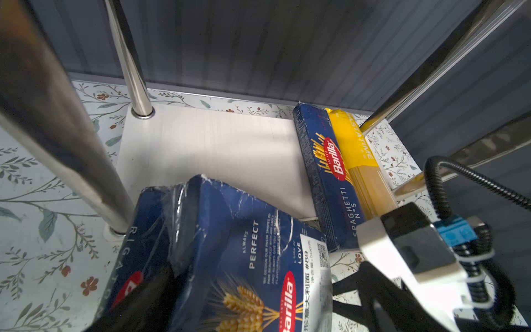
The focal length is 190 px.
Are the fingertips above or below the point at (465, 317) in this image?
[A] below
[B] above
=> [B]
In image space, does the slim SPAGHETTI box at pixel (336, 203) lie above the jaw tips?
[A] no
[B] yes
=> [B]
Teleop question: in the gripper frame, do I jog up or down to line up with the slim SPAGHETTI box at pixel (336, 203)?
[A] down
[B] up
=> [A]
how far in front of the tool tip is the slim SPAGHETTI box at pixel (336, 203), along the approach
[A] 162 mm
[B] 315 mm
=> [A]
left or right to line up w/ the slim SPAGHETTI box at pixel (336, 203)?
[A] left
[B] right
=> [B]
